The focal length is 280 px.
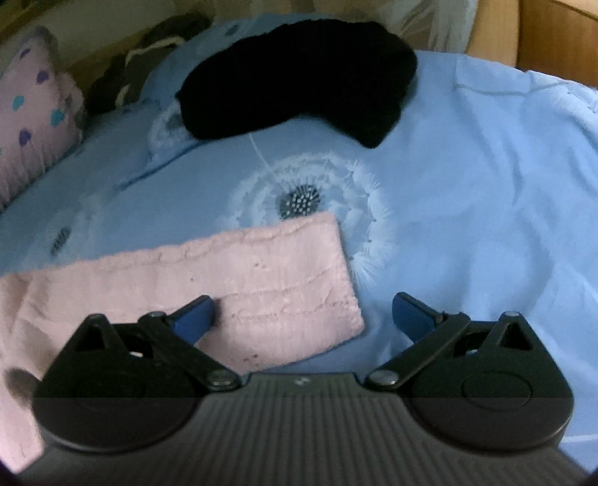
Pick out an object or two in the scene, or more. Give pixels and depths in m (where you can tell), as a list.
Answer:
- black garment (299, 75): 0.295 m
- pink pillow (34, 112)

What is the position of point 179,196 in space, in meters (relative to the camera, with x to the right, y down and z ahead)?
(-0.121, -0.031, 0.250)

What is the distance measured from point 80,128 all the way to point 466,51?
3.001 ft

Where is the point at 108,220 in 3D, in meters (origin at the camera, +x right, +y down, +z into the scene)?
(-0.216, -0.010, 0.253)

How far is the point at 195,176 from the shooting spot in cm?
26.9

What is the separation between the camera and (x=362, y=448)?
1.39 inches

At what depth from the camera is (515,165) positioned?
0.608ft

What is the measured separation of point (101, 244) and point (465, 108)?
394 mm

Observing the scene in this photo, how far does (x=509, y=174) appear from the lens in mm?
185

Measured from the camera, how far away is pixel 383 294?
15.2cm

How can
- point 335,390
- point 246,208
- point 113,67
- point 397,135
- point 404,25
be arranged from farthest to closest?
point 113,67 > point 404,25 > point 397,135 > point 246,208 > point 335,390

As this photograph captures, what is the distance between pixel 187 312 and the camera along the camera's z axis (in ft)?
0.337

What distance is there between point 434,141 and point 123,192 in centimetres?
34.8

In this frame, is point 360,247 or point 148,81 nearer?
point 360,247

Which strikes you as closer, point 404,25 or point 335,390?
point 335,390

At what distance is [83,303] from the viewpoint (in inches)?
6.55

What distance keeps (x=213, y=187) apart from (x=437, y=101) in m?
0.248

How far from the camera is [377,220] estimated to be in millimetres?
192
